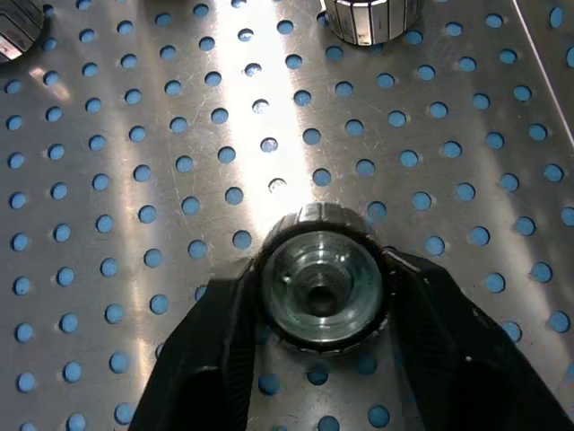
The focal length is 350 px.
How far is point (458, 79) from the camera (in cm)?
12.7
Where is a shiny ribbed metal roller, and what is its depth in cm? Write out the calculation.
Location: (361, 22)
Edges: (328, 22), (413, 22)
Apparent span = 413 - 328 = 85 px
True span ~ 3.1 cm
Distance = focal length * true span / apparent span = 350 * 3.1 / 85 = 12.8 cm
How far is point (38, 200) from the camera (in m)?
0.129
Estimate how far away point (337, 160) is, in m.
0.124
